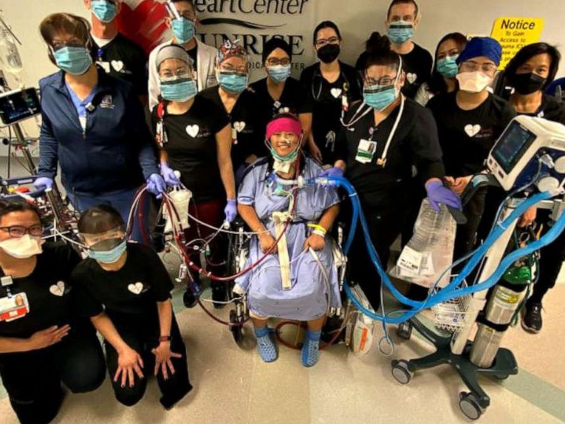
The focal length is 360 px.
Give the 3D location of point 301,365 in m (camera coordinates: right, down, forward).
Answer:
(0.10, 0.86, 2.08)

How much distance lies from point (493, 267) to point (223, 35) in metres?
2.22

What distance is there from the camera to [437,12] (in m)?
2.38

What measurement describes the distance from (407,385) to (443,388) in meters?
0.19

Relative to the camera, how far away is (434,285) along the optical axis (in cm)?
173

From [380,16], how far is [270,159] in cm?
132

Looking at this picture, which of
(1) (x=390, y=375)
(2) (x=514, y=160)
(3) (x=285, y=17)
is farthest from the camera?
(3) (x=285, y=17)

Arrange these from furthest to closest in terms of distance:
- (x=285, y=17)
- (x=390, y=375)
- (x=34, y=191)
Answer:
(x=285, y=17) → (x=390, y=375) → (x=34, y=191)

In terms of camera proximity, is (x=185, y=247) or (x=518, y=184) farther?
(x=185, y=247)

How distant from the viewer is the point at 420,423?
1.81 meters

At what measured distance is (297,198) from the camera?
6.30 feet

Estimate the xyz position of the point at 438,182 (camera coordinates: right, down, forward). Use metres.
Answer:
(0.71, -0.13, 1.67)

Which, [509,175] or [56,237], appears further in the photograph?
[56,237]

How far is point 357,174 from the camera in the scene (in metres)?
1.88

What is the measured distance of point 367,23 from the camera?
8.01ft

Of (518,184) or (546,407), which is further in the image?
(546,407)

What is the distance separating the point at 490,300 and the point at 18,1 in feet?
11.6

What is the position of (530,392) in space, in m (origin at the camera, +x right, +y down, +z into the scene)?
(1.28, 0.93, 1.95)

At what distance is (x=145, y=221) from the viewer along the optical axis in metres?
2.18

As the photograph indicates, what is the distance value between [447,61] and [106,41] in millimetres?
2141

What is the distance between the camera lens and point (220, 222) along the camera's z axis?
87.8 inches

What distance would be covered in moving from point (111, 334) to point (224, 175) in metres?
0.97

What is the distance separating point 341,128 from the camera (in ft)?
6.37
